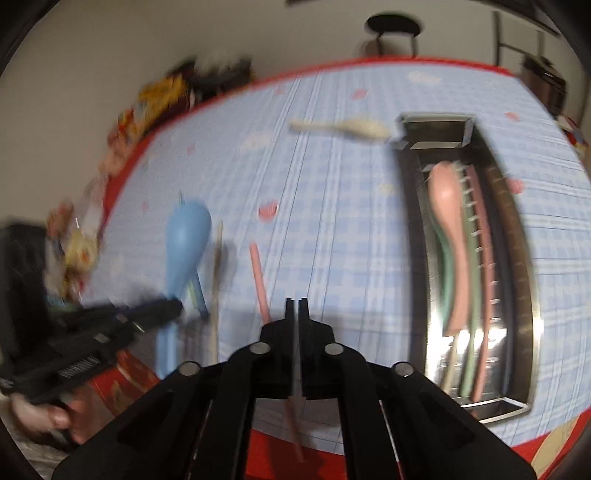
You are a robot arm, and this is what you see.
<question>Does pixel 443,92 lie beyond 10 cm of the camera?</question>
<answer>Yep</answer>
<question>Tell me: pixel 251,236 or pixel 208,72, which is nearer the camera?</question>
<answer>pixel 251,236</answer>
<question>is the camera less than 6.6 cm away from the pink spoon at 449,222</question>
<answer>Nope</answer>
